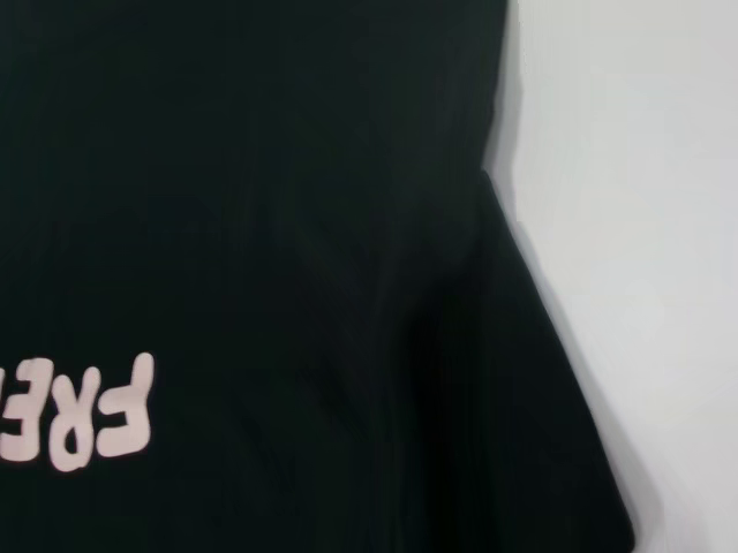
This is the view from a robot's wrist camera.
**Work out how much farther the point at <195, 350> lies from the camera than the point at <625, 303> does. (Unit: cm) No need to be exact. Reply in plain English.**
9 centimeters farther.

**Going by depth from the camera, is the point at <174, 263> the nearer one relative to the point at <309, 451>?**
No

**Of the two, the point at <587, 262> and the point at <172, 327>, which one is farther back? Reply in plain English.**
The point at <172, 327> lies farther out.

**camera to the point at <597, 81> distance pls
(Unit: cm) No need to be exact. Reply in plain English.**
Close to 26 centimeters.

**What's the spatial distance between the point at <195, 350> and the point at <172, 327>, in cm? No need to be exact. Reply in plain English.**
Close to 2 centimeters.

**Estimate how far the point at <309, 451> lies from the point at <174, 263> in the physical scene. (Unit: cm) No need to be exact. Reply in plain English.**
About 13 centimeters.

